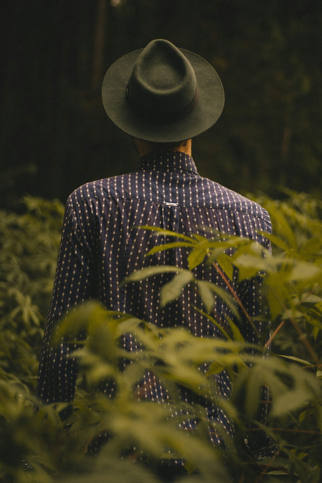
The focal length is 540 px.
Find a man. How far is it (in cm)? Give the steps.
Location: (152, 199)
Opposite edges: (175, 48), (181, 462)
Size in the image = √((181 - 175)² + (462 - 48)²) = 414 px
Real size ≈ 96.0 cm
Depth = focal length × real size / size in the image = 540 × 96.0 / 414 = 125.2 cm
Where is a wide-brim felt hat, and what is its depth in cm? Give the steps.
Location: (162, 93)
Opposite edges: (102, 88), (223, 99)
Size in the image = √((223 - 102)² + (99 - 88)²) = 121 px
Real size ≈ 30.0 cm
Depth = focal length × real size / size in the image = 540 × 30.0 / 121 = 133.9 cm
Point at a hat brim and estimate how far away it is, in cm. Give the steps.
Location: (163, 129)
Opposite edges: (103, 100), (222, 105)
Size in the image = √((222 - 103)² + (105 - 100)²) = 119 px
Real size ≈ 30.8 cm
Depth = focal length × real size / size in the image = 540 × 30.8 / 119 = 139.8 cm
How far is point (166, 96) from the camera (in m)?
1.25
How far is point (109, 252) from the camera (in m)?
1.20
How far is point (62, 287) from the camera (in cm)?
122.2
